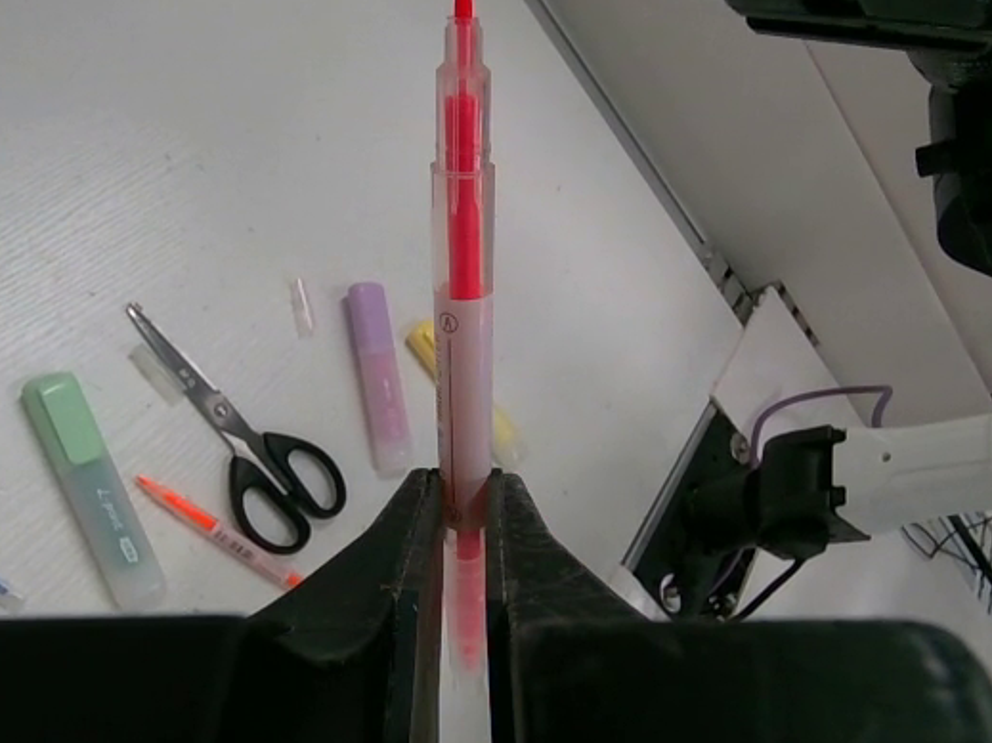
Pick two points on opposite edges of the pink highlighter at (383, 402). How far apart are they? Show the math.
Actual size ~ 11.8 cm
Edges: (363, 284), (396, 472)
Size in the image = sqrt((396 - 363)**2 + (472 - 284)**2) = 191 px
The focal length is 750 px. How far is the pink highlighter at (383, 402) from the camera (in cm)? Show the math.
Distance = focal length * actual size / size in the image = 750 * 11.8 / 191 = 46.3 cm
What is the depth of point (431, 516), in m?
0.115
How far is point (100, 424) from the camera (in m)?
0.367
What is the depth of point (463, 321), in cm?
12.2
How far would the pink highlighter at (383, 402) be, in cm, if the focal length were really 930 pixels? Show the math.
Distance = focal length * actual size / size in the image = 930 * 11.8 / 191 = 57.5 cm
